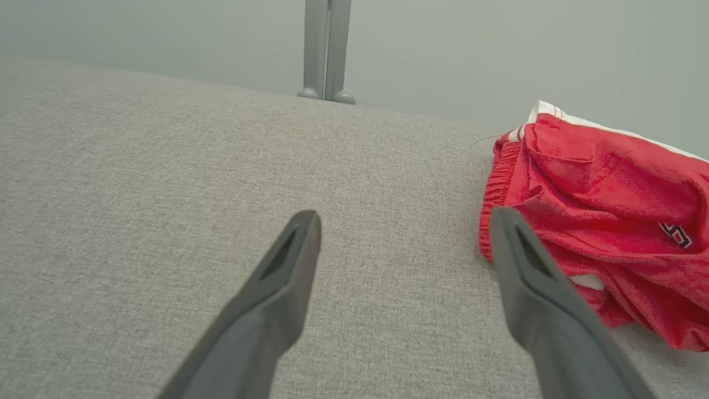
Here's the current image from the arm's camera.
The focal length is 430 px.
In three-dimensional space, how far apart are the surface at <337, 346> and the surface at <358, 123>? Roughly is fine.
238 mm
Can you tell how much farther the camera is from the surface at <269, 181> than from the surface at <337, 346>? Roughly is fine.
90 mm
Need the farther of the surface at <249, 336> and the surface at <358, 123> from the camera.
The surface at <358, 123>
